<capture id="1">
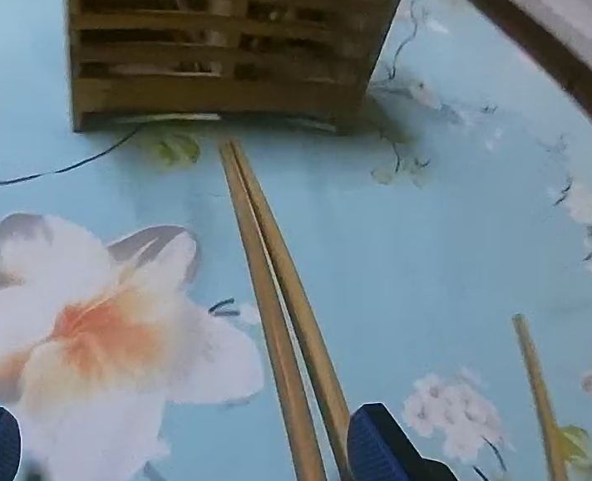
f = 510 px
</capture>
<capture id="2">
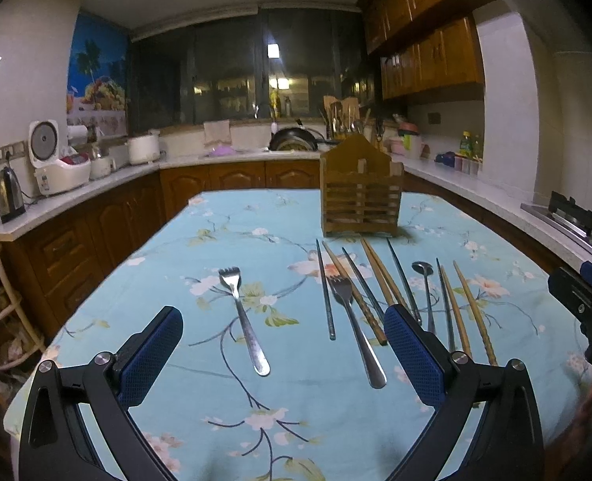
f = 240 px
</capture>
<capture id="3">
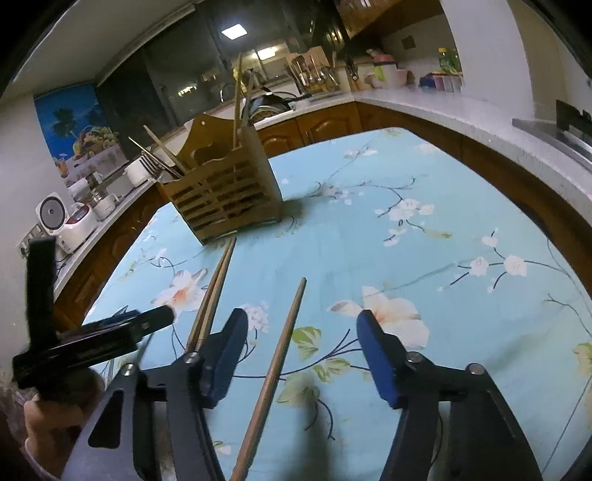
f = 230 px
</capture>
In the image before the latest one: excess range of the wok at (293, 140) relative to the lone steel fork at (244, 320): 119.2 cm.
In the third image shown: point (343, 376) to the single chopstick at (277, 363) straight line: 5.2 cm.
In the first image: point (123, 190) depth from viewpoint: 19.2 cm.
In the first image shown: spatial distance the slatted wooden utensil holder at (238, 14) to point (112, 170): 8.4 cm.
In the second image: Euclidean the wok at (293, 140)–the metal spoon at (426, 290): 135.4 cm.
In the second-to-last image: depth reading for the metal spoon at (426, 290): 28.1 cm.
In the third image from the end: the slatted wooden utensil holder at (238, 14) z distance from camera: 19.8 cm.
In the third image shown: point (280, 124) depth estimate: 113.4 cm.
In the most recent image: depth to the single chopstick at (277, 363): 16.0 cm.
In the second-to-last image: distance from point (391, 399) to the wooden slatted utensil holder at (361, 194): 32.5 cm.
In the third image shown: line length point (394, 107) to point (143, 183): 183.8 cm.
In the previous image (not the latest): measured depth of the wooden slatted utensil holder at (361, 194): 40.2 cm.
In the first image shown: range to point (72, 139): 20.4 cm.
